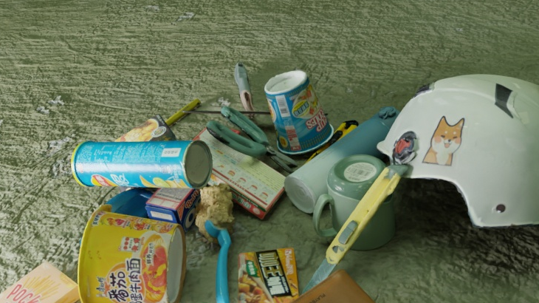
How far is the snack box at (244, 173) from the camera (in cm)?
101.0
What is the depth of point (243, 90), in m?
1.23
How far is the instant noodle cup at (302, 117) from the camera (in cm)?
108.8
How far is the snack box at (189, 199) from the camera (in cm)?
105.0
